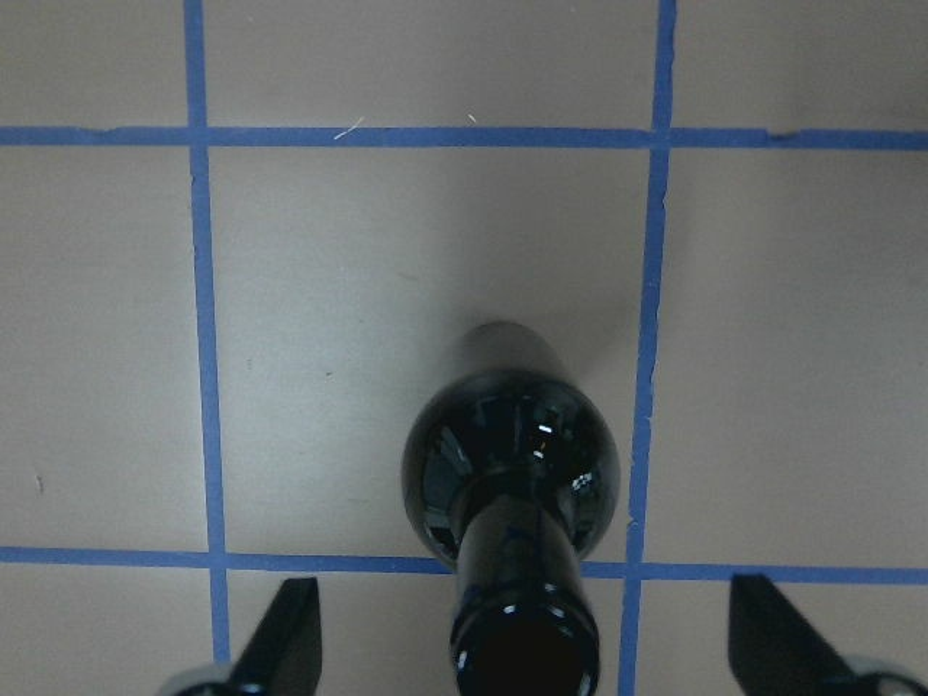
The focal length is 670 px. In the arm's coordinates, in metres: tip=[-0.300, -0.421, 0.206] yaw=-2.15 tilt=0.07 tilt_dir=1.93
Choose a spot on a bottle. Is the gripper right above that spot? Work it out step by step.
Bottle: pixel (511, 463)
Spot straight below the gripper: (505, 393)
Offset right in the picture: about -0.001 m
Offset up in the picture: about 0.020 m (as if seen from straight overhead; perspective puts the point's pixel below the landing spot)
Picture right, in the arm's axes = (cos(yaw), sin(yaw)) = (cos(-2.15), sin(-2.15)) = (-0.547, -0.837)
Picture up, in the arm's axes = (-sin(yaw), cos(yaw)) = (0.837, -0.547)
Move = offset right * picture right + offset up * picture up = -0.001 * (-0.547, -0.837) + 0.020 * (0.837, -0.547) = (0.017, -0.010) m
New position = tip + move = (-0.300, -0.421) + (0.017, -0.010) = (-0.283, -0.431) m
Length of the move = sqrt(0.017^2 + (-0.010)^2) = 0.01972 m
Lined up (within 0.02 m)? 0.01972 < 0.02, so yes
